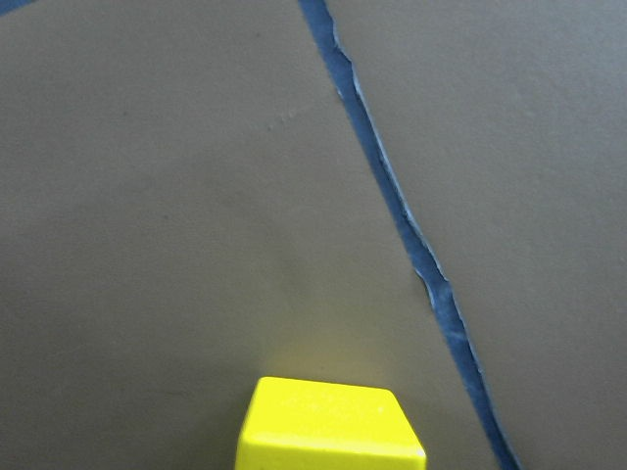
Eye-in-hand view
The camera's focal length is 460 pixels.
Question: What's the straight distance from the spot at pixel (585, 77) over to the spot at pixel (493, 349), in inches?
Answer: It comes to 4 in.

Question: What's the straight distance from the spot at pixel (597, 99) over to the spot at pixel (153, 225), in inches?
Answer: It comes to 7 in.

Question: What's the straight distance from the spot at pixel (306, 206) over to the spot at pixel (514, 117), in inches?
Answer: It comes to 3 in.

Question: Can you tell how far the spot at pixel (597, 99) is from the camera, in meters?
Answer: That's 0.17 m.

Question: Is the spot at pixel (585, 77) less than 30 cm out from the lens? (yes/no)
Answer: Yes.

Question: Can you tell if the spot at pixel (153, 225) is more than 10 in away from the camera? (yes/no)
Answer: No.

